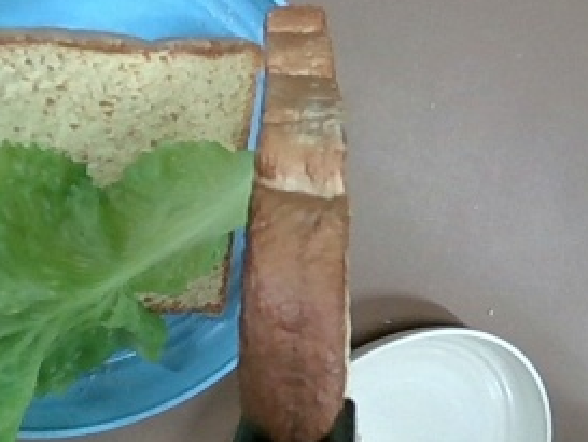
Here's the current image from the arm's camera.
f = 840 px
### Which is nearer to us in this shot, point (485, 156) or the top slice at (296, 231)?
The top slice at (296, 231).

